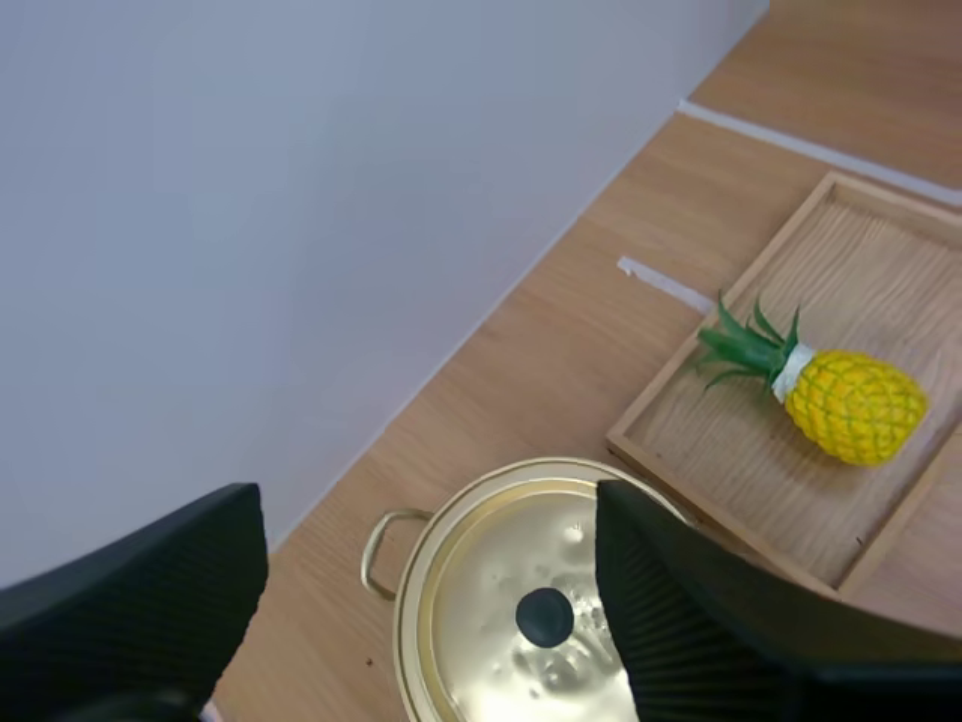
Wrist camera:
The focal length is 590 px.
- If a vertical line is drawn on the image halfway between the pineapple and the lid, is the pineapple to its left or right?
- Right.
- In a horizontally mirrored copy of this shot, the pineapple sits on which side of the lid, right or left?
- Left.
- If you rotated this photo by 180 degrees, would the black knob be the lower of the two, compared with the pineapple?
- No.
